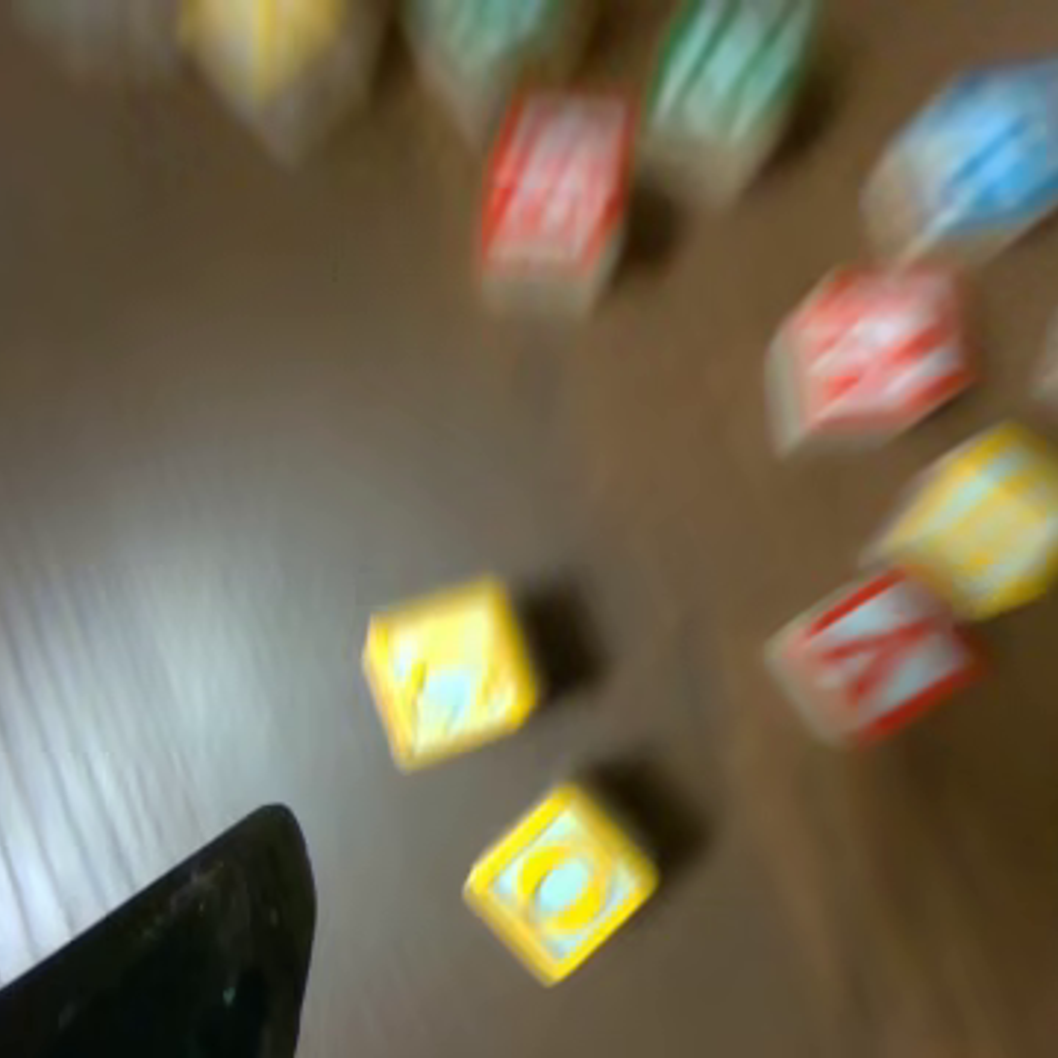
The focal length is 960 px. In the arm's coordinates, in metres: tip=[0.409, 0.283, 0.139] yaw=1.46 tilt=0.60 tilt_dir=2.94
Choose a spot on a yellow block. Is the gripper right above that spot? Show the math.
Yellow block: pixel (562, 880)
Where the gripper would land: (627, 762)
Offset right in the picture: about -0.014 m
Offset up in the picture: about -0.022 m
Picture right, in the arm's axes = (cos(yaw), sin(yaw)) = (cos(1.46), sin(1.46)) = (0.111, 0.994)
Picture up, in the arm's axes = (-sin(yaw), cos(yaw)) = (-0.994, 0.111)
Move = offset right * picture right + offset up * picture up = -0.014 * (0.111, 0.994) + (-0.022) * (-0.994, 0.111) = (0.020, -0.016) m
Target = tip + move = (0.409, 0.283) + (0.020, -0.016) = (0.429, 0.267) m
Distance to move = sqrt(0.020^2 + (-0.016)^2) = 0.026 m
Lined up (within 0.02 m)? 0.026 >= 0.02, so no
